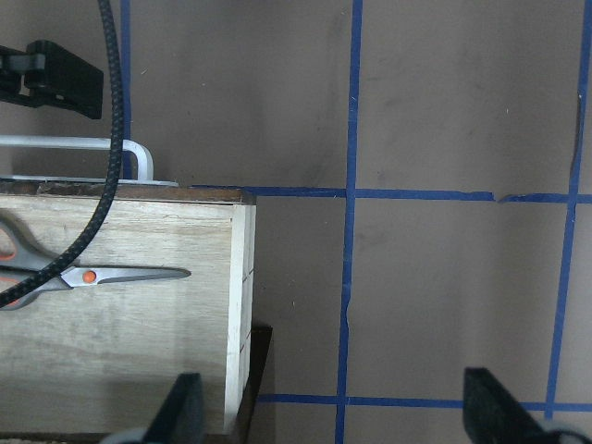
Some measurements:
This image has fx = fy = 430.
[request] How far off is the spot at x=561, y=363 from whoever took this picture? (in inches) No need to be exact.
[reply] Looks like 19 in.
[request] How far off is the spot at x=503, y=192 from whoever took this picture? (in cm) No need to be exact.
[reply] 46 cm, roughly.
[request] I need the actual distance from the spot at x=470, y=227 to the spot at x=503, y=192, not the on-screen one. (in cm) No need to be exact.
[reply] About 5 cm.
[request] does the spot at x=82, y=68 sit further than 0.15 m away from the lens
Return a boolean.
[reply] True
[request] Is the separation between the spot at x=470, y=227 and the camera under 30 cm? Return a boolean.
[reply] False
